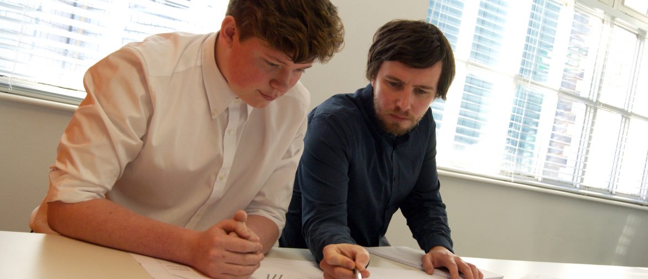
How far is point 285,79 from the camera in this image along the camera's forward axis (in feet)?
3.70

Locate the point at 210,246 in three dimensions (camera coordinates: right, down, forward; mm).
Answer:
(-210, 198, 963)

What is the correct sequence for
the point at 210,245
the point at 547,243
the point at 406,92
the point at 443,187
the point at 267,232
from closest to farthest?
the point at 210,245
the point at 267,232
the point at 406,92
the point at 443,187
the point at 547,243

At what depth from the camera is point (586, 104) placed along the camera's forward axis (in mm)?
4289

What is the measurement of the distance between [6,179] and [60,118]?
31 centimetres

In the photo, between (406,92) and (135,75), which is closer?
(135,75)

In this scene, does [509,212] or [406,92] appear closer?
[406,92]

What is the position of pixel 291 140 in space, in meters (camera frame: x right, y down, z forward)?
(-0.09, 0.00, 1.37)

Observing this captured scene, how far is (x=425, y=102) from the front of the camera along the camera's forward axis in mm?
1711

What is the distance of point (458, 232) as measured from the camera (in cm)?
357

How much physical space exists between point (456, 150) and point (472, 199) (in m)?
0.35

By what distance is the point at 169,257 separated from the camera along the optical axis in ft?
3.27

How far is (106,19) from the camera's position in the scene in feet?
7.55

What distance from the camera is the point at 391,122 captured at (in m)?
1.67

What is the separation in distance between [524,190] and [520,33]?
1166 millimetres

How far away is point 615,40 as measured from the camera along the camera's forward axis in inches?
173

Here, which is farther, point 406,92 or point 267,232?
point 406,92

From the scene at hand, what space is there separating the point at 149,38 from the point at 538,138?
11.6ft

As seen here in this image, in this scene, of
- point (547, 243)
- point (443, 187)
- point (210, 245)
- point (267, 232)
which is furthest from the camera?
point (547, 243)

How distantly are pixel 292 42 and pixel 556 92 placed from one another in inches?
141

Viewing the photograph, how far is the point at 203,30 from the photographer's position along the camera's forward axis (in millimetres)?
2527

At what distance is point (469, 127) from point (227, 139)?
2.78 metres

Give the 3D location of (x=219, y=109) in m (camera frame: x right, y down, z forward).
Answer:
(-0.24, -0.07, 1.20)
